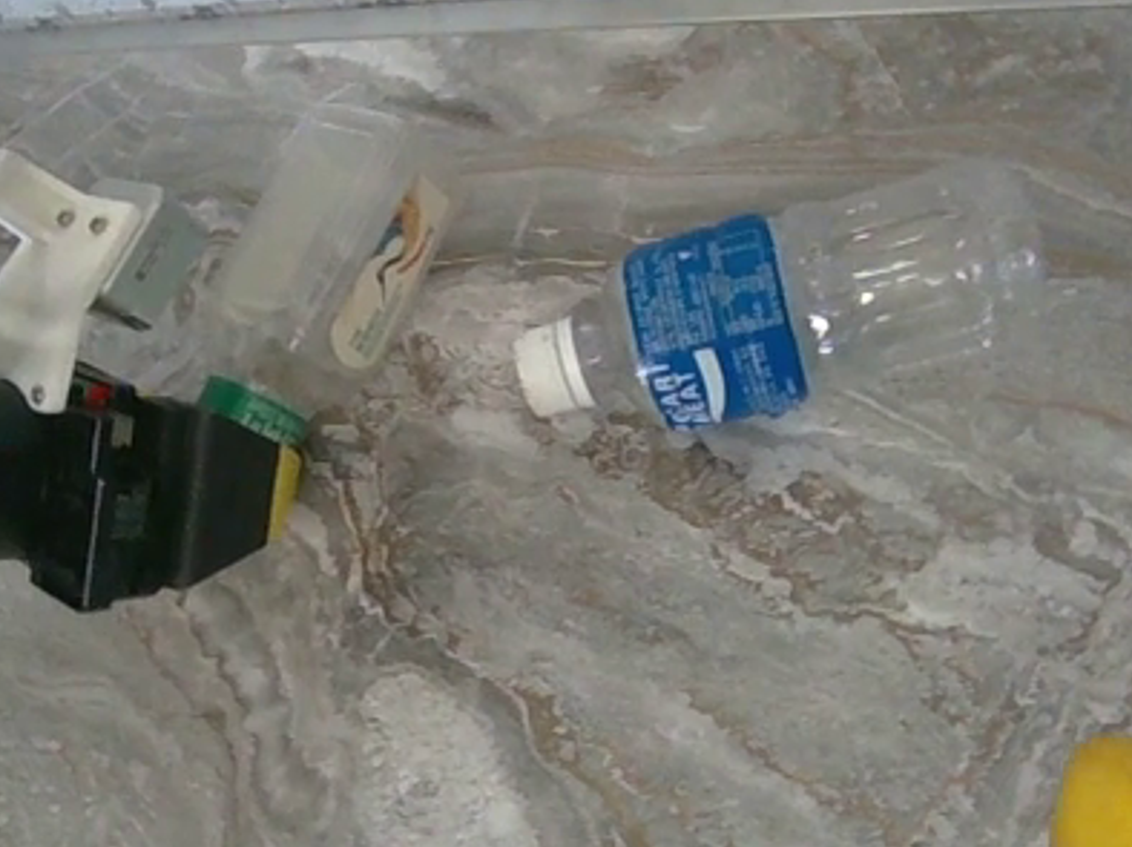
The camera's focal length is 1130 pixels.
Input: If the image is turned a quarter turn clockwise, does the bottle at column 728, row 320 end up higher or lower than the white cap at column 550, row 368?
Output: Lower
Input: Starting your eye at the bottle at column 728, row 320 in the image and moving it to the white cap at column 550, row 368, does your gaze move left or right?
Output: Left
